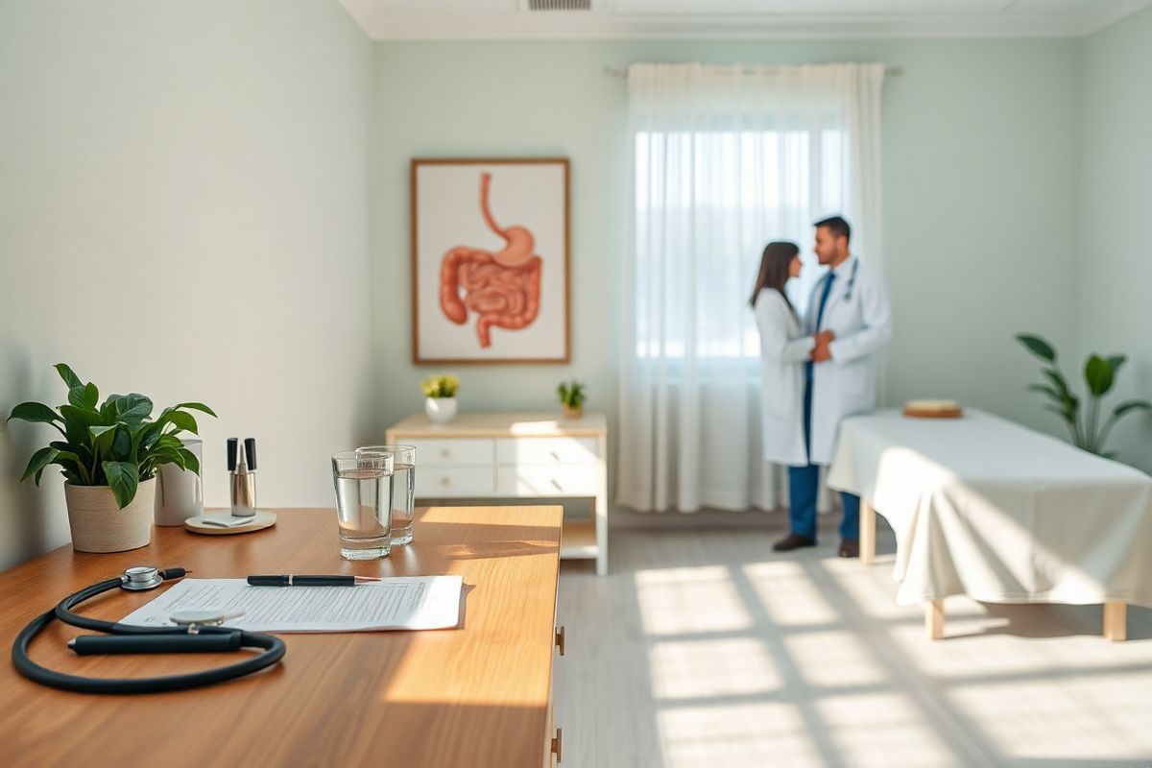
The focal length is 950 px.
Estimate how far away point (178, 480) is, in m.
1.729
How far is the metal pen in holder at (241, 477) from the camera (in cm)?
175.4
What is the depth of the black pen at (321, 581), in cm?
126.5
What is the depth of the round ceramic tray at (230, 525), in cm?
165.4
